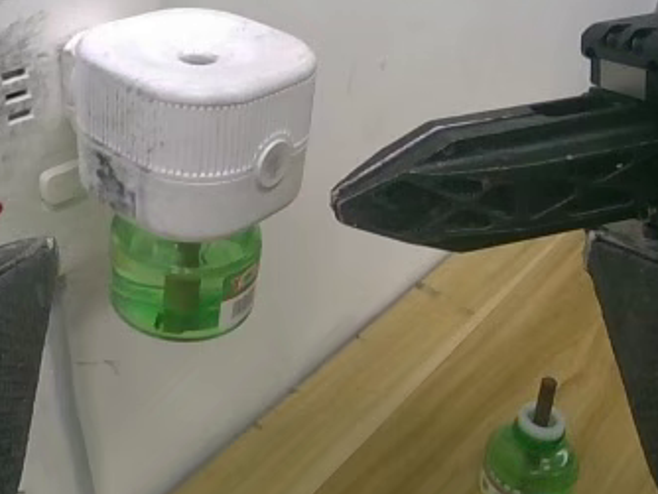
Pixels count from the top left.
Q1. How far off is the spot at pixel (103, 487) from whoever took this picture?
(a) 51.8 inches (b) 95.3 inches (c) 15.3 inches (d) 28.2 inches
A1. (c)

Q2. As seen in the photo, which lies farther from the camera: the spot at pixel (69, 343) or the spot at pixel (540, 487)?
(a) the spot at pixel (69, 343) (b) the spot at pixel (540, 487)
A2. (b)

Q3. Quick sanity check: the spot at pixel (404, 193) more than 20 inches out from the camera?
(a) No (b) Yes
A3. (a)

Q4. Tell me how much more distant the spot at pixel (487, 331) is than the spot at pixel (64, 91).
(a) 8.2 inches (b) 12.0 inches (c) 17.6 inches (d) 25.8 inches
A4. (b)

